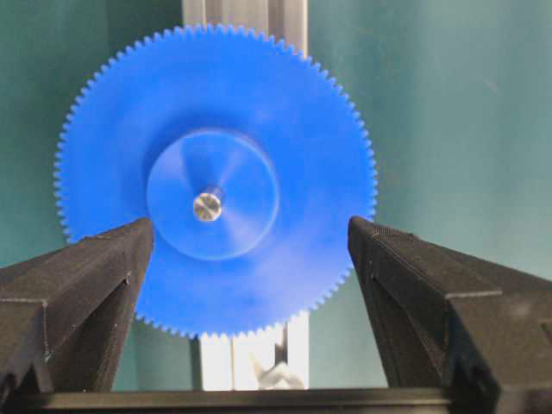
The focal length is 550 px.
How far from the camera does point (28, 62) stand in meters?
0.298

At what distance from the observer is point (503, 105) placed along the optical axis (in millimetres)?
299

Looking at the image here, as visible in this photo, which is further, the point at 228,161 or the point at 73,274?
the point at 228,161

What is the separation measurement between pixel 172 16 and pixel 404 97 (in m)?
0.132

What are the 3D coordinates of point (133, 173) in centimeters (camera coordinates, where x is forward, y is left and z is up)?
(25.6, 6.2, 1.4)

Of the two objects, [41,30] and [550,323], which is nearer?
[550,323]

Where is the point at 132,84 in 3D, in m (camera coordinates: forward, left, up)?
(0.247, 0.060, 0.053)

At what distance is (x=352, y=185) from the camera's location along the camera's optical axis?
0.844ft

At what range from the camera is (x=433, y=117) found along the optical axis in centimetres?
30.2

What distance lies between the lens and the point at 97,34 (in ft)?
0.965

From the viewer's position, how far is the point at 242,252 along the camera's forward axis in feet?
0.842

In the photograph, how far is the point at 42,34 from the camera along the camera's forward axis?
295 millimetres

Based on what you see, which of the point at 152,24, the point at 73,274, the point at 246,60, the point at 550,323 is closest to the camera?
the point at 550,323

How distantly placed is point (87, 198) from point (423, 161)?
0.593ft

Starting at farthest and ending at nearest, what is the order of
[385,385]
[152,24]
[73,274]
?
[385,385], [152,24], [73,274]

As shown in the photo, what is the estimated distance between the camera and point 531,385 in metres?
0.082

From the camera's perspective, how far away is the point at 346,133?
0.252m

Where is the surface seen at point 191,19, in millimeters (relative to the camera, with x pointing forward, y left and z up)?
(267, 37, 90)

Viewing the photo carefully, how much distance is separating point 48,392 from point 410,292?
0.073m

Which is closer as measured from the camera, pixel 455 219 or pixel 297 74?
pixel 297 74

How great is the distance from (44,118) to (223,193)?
0.127 m

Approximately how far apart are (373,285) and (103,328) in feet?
0.227

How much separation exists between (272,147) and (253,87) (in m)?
0.029
